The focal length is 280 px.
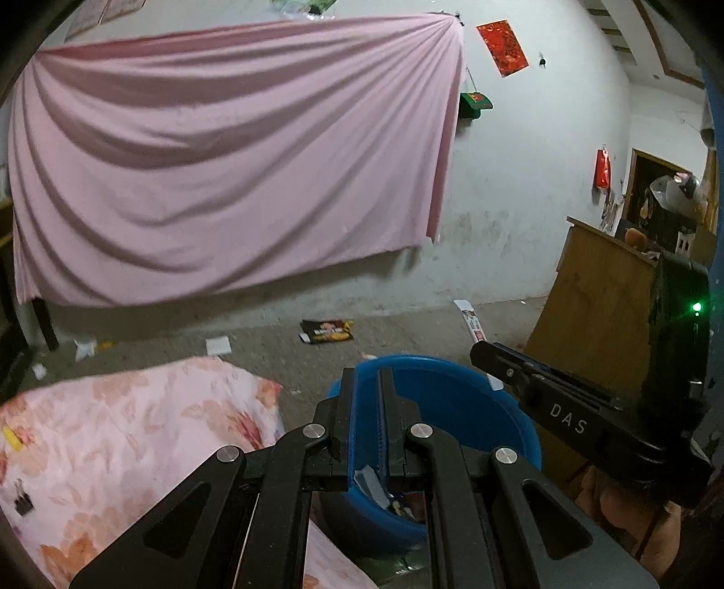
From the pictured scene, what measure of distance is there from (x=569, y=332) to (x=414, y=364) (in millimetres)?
490

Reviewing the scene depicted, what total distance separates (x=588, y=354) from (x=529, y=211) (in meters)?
1.270

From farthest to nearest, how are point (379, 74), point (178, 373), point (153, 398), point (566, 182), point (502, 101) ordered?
point (566, 182) > point (502, 101) > point (379, 74) > point (178, 373) > point (153, 398)

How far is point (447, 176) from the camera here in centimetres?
101.8

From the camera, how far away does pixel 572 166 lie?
1406mm

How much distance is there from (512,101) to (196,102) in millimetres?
1466

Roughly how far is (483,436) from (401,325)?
100.8 centimetres

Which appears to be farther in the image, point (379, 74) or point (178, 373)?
point (379, 74)

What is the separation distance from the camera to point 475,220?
132.0 cm

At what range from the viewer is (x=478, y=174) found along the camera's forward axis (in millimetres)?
1185

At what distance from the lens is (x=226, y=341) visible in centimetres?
101.8

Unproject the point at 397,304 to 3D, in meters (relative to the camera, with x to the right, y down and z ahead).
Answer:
(0.172, -0.011, 1.396)

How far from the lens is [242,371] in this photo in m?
0.300

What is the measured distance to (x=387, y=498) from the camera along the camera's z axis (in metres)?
0.398

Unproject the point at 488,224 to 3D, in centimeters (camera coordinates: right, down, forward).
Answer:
(68.8, -44.6, 137.0)

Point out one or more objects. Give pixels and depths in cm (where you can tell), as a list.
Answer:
- black snack wrapper (326,331): 119.6 cm
- flowered pink cloth (113,444)
- grey floor (407,326): 133.8 cm

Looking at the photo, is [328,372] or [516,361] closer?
[516,361]

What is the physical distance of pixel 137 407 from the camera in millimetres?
183
